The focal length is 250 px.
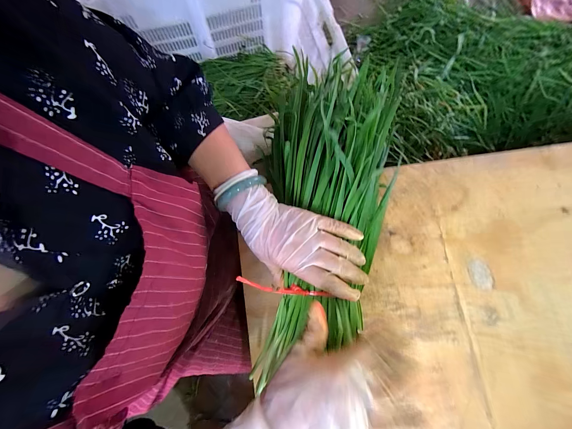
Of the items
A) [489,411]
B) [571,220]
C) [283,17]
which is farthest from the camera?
[283,17]

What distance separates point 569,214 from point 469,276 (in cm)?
19.8

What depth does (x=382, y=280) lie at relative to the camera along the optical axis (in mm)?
364

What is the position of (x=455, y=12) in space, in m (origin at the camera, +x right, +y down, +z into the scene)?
(0.639, -0.763, 0.933)

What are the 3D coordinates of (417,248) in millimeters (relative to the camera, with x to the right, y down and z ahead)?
(199, 51, 375)

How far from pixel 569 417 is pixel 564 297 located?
6.17 inches

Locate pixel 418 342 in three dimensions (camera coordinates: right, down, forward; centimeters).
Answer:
(18.7, 18.1, 35.0)

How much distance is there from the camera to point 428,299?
36.1 cm

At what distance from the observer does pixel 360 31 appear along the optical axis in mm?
1117

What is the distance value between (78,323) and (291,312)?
0.19m

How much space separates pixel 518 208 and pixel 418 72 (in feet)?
2.08

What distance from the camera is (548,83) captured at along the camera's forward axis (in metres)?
0.71

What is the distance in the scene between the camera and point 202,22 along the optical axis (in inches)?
30.63

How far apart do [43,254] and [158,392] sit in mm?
316

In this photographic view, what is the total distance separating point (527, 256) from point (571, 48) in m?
0.78

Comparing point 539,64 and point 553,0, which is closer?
point 539,64

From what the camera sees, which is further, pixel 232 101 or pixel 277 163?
pixel 232 101

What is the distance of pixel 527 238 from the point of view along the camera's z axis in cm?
38.0

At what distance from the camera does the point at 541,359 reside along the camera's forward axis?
345mm

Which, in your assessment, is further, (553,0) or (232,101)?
(553,0)

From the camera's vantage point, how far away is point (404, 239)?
377 mm

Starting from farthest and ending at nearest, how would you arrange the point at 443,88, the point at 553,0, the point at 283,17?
the point at 553,0
the point at 283,17
the point at 443,88

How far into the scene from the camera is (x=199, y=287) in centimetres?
27.1
